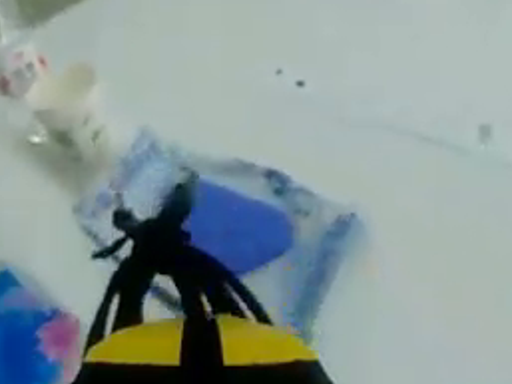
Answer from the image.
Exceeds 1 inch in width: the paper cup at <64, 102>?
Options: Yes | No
Yes
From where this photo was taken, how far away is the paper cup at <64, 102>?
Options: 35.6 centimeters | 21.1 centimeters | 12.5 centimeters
35.6 centimeters
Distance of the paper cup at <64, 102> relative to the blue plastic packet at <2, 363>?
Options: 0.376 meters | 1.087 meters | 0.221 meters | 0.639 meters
0.221 meters
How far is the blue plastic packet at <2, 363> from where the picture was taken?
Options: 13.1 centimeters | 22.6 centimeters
22.6 centimeters
